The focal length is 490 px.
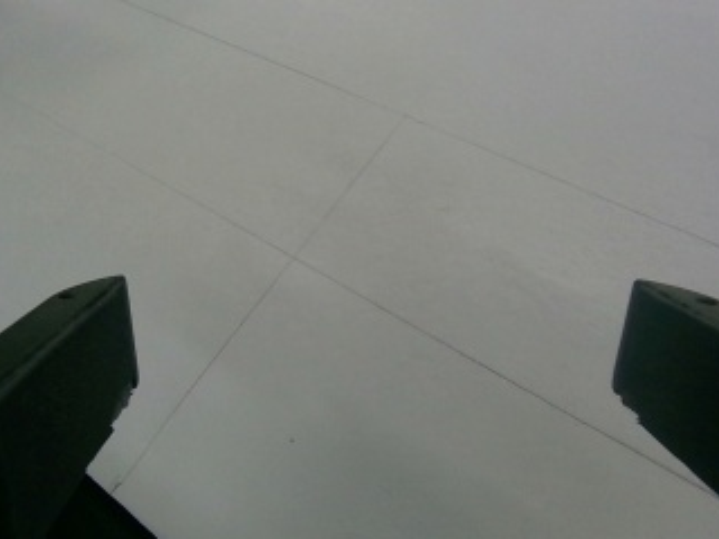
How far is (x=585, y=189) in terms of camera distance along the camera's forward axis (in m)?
0.217

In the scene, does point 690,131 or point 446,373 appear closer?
point 446,373

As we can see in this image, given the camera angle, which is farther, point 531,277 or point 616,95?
point 616,95

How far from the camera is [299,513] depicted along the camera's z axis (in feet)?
0.528

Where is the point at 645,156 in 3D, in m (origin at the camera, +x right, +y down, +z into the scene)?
(0.127, -0.050, 0.224)

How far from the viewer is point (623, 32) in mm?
262

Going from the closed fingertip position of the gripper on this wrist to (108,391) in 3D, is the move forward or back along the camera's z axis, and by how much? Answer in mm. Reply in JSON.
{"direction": "back", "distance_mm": 31}

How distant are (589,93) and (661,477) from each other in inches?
6.78

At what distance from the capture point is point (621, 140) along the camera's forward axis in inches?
9.01

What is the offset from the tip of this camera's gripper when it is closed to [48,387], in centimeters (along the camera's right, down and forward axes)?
(-4.4, 1.0, -4.8)

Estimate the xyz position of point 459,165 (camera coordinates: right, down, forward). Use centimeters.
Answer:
(4.5, -4.7, 22.5)

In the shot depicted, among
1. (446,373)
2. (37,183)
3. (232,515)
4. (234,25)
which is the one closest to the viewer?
(232,515)

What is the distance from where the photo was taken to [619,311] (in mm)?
191

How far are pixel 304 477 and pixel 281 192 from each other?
120 mm

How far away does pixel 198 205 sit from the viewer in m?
0.218

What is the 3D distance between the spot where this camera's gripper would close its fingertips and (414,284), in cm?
8.8

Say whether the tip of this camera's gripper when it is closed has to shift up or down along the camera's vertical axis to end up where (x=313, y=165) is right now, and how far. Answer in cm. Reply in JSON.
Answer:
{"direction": "up", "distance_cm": 5.5}

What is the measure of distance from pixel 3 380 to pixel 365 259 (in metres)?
0.154

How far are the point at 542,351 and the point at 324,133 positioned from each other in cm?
13.8

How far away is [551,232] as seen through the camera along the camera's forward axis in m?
0.208

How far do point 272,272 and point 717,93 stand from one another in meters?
0.224

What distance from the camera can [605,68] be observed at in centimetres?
25.0

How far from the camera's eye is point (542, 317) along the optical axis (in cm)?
19.1

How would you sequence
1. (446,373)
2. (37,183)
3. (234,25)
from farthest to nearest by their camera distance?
(234,25), (37,183), (446,373)

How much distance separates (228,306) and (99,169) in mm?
103

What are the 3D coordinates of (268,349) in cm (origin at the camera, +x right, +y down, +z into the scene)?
(-3.5, 3.1, 18.7)

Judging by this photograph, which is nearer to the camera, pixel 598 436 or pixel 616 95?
pixel 598 436
